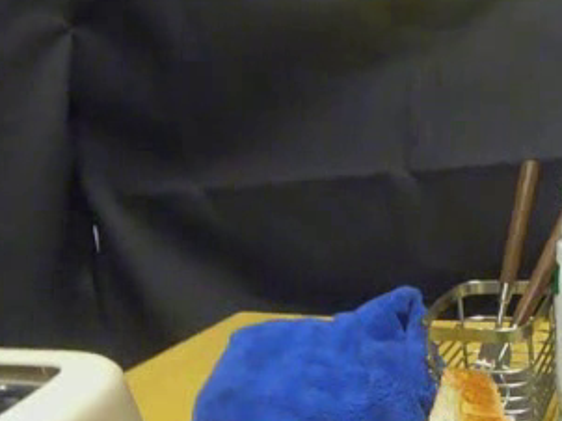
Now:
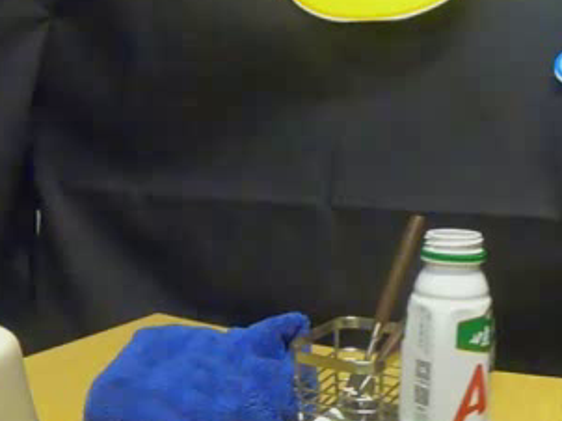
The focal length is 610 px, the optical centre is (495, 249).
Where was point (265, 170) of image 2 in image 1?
[335, 144]
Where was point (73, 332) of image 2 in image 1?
[152, 347]
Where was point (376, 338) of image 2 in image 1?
[506, 301]
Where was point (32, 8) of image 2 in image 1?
[50, 19]
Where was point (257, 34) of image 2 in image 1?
[299, 6]
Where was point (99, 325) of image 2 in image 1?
[180, 334]
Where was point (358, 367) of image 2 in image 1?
[494, 336]
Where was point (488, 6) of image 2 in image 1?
out of view
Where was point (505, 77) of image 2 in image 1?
out of view
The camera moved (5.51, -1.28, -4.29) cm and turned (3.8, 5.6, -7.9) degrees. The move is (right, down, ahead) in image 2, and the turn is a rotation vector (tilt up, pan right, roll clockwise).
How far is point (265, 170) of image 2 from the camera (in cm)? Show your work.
Same point in image 1: (335, 144)
Lens distortion: too large to triangulate
Depth by eye: about 78.8 cm
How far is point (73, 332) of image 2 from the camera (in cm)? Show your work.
Same point in image 1: (152, 347)
Lens distortion: too large to triangulate
Depth by eye: about 86.0 cm
